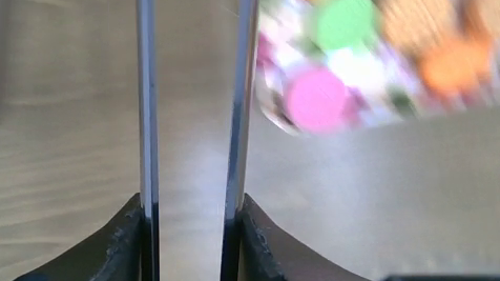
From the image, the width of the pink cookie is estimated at 42 mm.
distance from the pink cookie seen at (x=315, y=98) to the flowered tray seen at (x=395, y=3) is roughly 78 mm
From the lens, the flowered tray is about 263 mm away.
